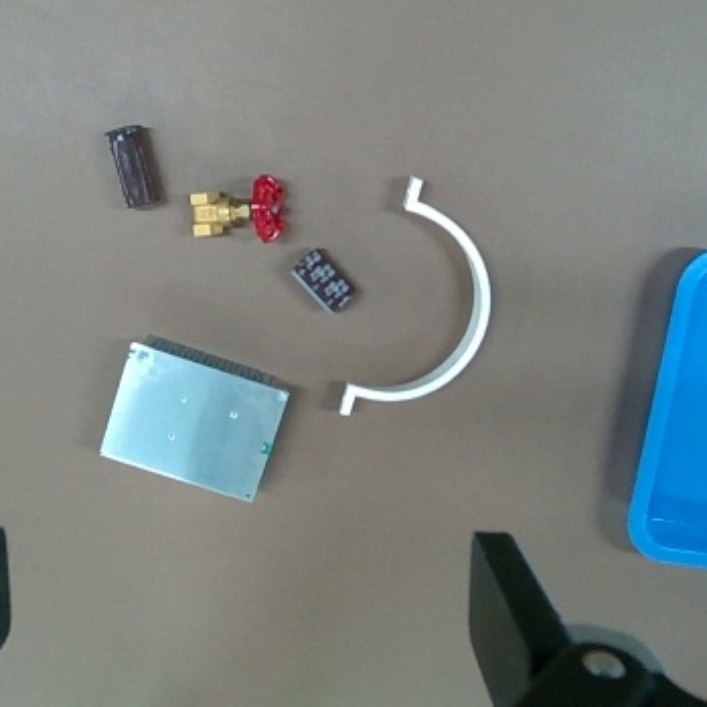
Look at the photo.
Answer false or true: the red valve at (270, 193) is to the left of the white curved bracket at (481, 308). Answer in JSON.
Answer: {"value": "true"}
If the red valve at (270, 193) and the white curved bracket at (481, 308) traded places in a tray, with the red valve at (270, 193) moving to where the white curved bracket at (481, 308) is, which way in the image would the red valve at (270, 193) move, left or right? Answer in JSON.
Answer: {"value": "right"}
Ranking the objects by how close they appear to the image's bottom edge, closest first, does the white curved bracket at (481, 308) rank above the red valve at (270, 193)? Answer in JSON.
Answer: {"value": "yes"}
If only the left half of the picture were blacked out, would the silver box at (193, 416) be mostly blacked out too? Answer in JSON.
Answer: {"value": "yes"}
